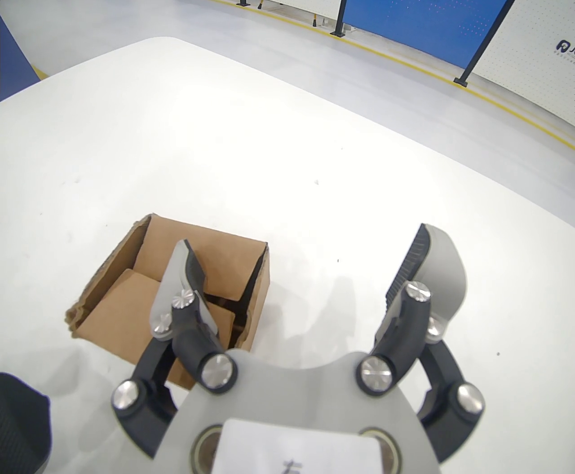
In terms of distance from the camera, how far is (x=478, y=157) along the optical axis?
4.872 feet

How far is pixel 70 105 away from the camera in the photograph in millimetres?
301

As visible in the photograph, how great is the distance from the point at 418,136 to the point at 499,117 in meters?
1.08

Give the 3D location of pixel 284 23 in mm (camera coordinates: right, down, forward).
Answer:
(-75, -2476, 2536)

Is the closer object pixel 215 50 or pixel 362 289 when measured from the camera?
pixel 362 289

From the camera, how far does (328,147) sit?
0.32 m

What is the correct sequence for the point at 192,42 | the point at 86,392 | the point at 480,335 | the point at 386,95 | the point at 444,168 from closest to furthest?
the point at 86,392 < the point at 480,335 < the point at 444,168 < the point at 386,95 < the point at 192,42

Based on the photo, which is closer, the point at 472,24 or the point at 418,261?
the point at 418,261

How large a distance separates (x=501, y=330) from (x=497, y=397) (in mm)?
63

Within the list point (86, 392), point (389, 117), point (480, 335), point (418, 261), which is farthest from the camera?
point (389, 117)

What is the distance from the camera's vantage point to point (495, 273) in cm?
23.5

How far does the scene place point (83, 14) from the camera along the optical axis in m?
2.28

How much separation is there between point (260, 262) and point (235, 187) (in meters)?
0.14

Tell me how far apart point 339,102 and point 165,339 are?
1.92m

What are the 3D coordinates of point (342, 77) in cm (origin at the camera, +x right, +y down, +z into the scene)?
(46.0, -130.4, 188.1)

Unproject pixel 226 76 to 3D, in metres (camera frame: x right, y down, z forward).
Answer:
(-0.118, -0.274, 0.390)

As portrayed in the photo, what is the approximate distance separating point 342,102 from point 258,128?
164.8cm

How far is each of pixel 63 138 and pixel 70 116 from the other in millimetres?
52

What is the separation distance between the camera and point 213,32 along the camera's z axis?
2.17 meters

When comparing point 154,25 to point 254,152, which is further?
point 154,25

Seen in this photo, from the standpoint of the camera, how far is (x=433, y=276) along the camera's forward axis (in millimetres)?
78

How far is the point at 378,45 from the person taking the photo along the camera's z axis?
94.39 inches

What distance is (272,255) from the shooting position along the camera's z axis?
216 mm
